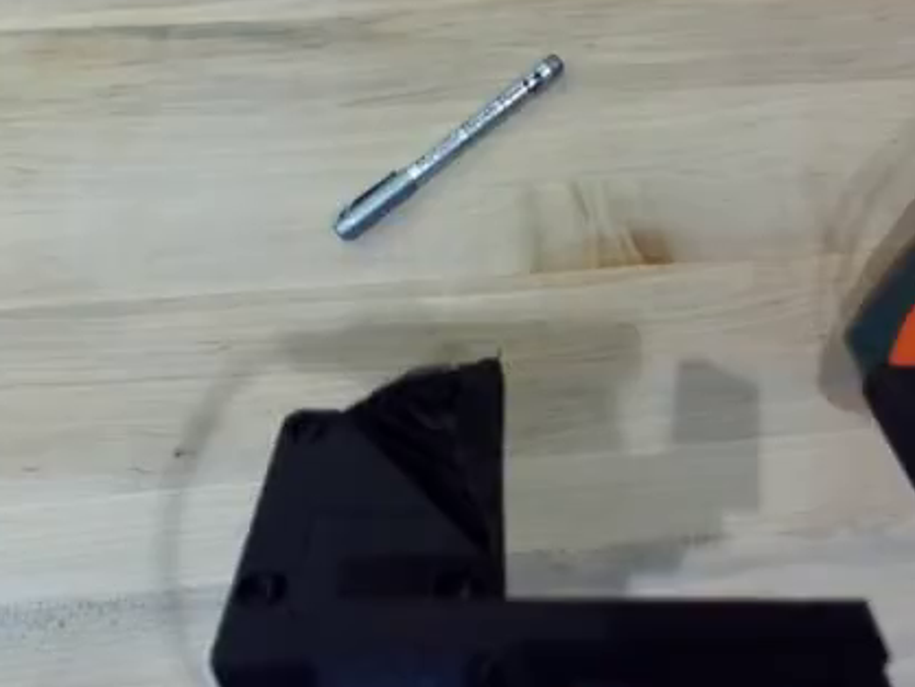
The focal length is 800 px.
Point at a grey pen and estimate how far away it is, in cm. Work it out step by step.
Position in the image: (403, 182)
Edge pixels: (336, 233), (561, 59)
Apparent span = √((561 - 336)² + (233 - 59)²) = 284 px
True span ≈ 14.3 cm
Distance from the camera = focal length · true span / apparent span = 800 · 14.3 / 284 = 40.3 cm
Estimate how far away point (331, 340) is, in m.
0.39
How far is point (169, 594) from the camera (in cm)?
37.8
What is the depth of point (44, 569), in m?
0.37
